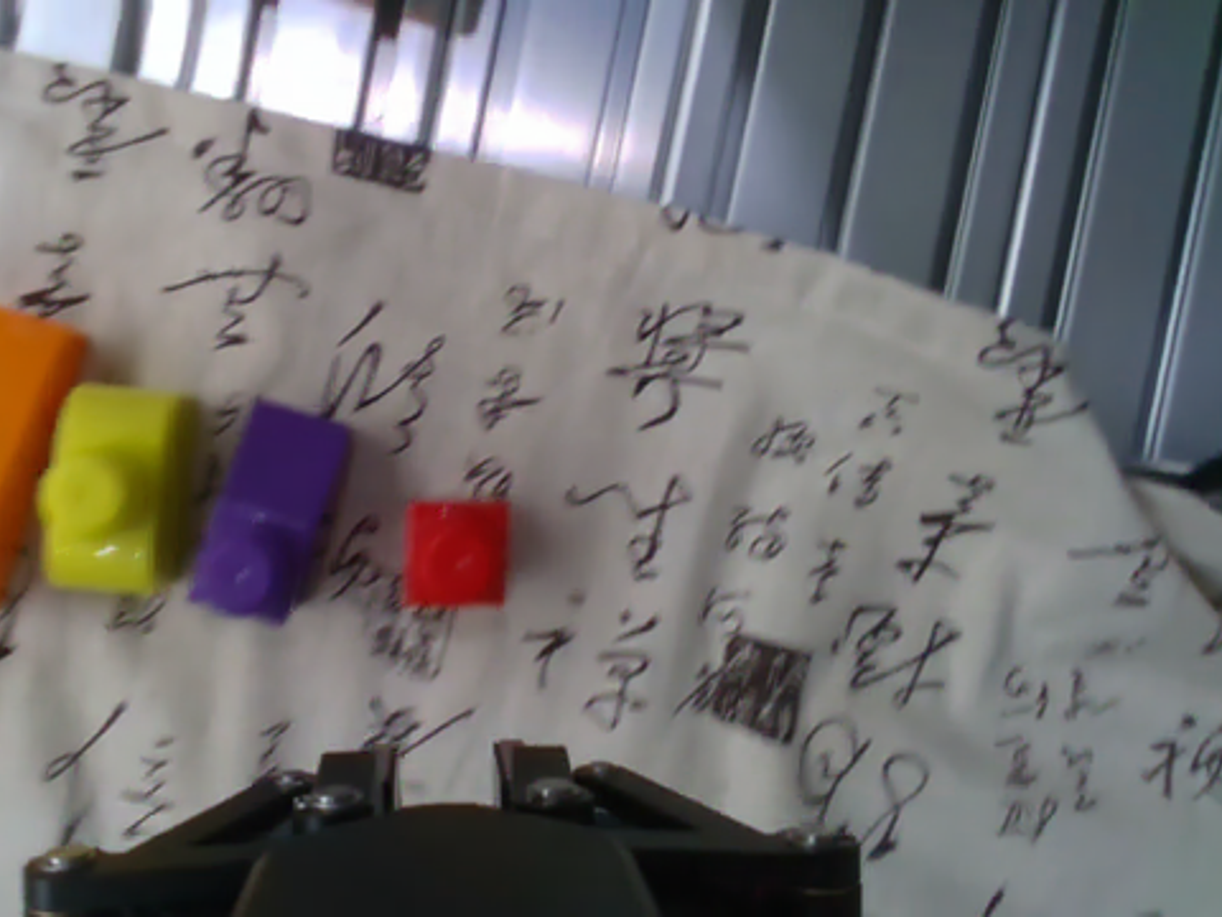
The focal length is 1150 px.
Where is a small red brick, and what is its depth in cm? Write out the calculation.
Pixel: (459, 551)
Edge pixels: (456, 500), (456, 607)
Size in the image = 607 - 500 = 107 px
Real size ≈ 3.1 cm
Depth = focal length * real size / size in the image = 1150 * 3.1 / 107 = 33.3 cm
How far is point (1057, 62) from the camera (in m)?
0.392
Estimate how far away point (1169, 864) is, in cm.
38.9
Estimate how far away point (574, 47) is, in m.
0.383
